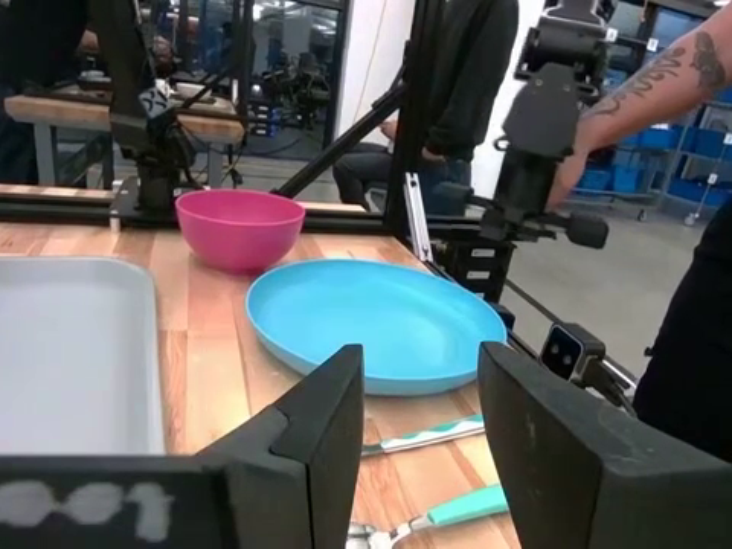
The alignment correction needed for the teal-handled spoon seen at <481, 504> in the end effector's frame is 0.052 meters to the right and 0.185 meters down.
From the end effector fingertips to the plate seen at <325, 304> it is 0.436 meters.
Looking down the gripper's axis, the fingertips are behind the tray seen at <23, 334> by 0.268 meters.
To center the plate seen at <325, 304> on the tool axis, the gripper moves 0.074 meters to the left and 0.155 meters down.
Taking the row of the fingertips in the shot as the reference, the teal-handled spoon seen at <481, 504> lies below it.
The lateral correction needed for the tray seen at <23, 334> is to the left.
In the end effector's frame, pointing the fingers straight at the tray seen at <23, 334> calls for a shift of 0.309 meters to the left and 0.127 meters down.
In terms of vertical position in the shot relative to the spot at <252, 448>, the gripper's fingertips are further up.
